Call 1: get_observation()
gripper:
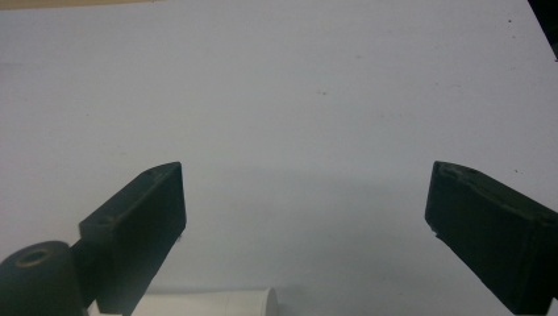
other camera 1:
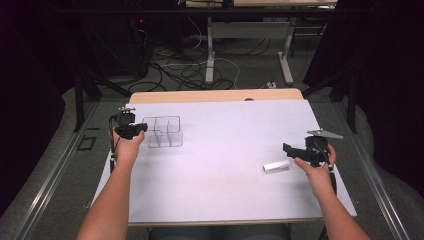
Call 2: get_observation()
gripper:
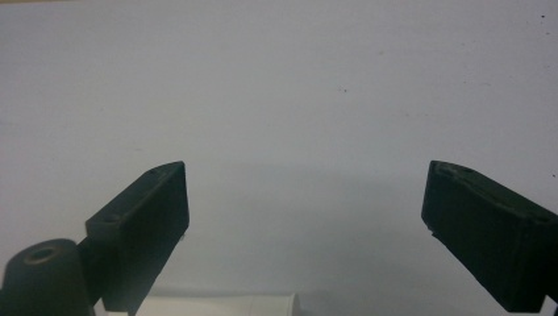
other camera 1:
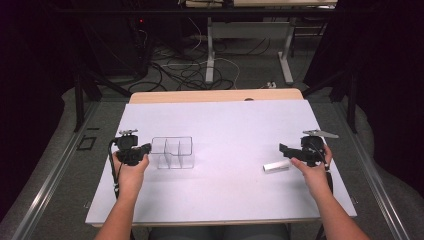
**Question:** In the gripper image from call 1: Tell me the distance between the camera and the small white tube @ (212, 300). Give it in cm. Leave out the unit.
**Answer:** 14.8

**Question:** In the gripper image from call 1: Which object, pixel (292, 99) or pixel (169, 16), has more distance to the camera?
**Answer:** pixel (169, 16)

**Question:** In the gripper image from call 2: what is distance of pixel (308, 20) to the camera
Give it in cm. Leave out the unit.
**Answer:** 27.7

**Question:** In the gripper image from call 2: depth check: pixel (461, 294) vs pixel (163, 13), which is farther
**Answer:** pixel (163, 13)

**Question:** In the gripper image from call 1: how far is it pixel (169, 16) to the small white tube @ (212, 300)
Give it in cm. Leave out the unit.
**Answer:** 33.9

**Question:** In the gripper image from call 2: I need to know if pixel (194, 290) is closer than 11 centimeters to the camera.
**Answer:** nope

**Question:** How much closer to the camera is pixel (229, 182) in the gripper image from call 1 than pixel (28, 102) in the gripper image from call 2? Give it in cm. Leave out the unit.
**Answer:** 8.9

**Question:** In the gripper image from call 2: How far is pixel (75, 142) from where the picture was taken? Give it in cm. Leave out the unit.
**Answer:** 23.8

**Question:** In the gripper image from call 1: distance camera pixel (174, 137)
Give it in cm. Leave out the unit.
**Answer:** 23.2

